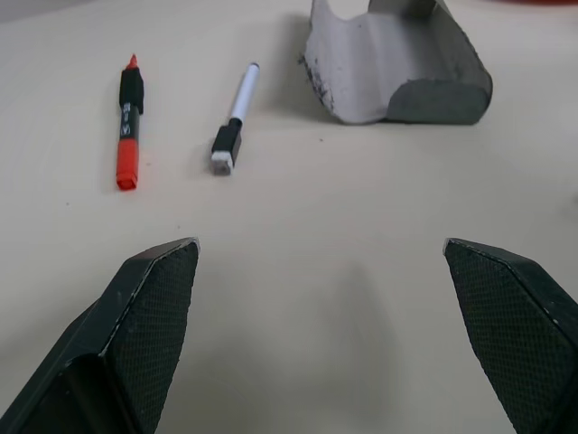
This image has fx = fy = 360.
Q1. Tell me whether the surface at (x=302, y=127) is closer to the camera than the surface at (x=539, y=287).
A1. no

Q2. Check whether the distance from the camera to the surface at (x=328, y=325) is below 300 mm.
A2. yes

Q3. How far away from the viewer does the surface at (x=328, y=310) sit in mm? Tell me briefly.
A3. Somewhere near 137 mm.

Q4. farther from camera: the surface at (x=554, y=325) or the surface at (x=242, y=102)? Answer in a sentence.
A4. The farther one is the surface at (x=242, y=102).

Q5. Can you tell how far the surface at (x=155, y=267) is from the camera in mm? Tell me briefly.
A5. Looks like 73 mm.

